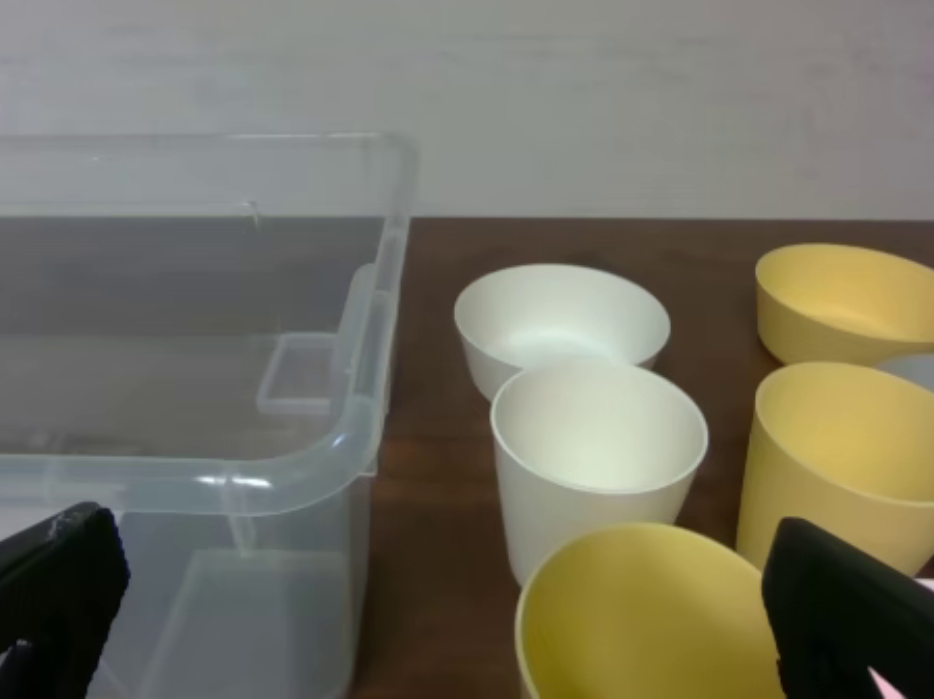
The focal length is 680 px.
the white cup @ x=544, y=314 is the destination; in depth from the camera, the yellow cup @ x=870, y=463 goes farther
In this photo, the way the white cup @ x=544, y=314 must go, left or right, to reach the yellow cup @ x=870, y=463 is right.
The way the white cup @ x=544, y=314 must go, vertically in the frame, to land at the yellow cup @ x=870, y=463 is down.
